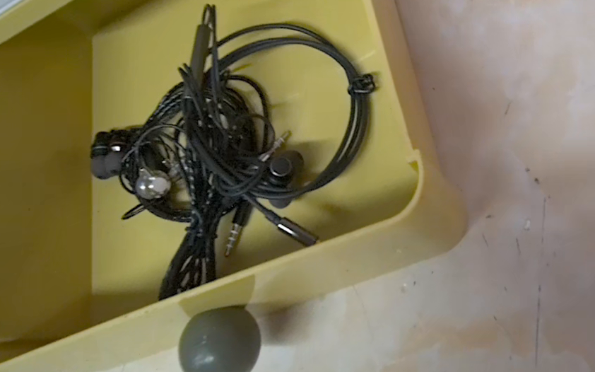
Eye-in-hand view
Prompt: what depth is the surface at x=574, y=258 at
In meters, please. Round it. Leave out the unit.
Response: 0.16

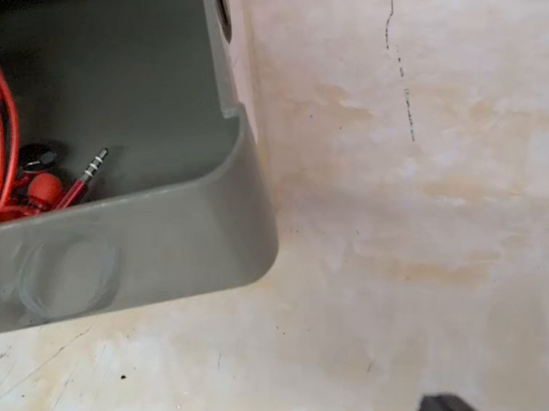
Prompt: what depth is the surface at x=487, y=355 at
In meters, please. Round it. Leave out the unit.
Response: 0.28

